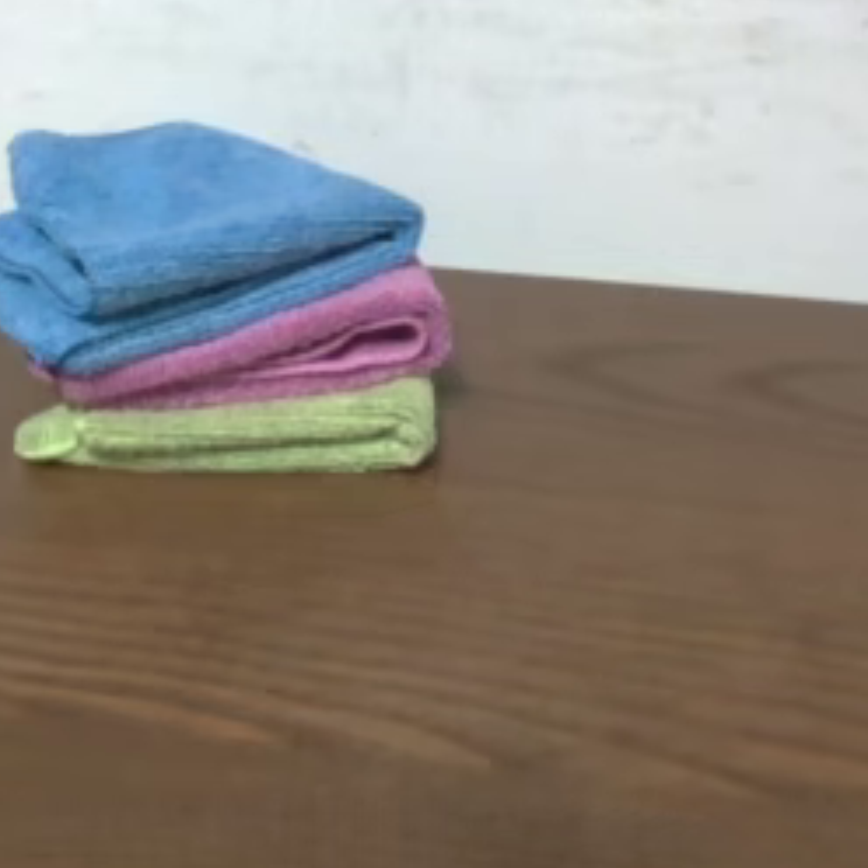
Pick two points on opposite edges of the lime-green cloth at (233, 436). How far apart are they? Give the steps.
Physical size ≈ 15.6 cm
Opposite edges: (19, 454), (431, 421)
Size in the image = √((431 - 19)² + (454 - 421)²) = 413 px
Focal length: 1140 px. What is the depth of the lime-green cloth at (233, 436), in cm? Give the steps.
Distance from the camera = focal length × physical size / size in the image = 1140 × 15.6 / 413 = 43.1 cm
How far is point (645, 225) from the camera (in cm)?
62.1
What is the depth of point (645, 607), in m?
0.379
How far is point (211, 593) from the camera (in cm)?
37.9
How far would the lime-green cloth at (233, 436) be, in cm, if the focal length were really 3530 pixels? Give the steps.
Distance from the camera = focal length × physical size / size in the image = 3530 × 15.6 / 413 = 133.3 cm
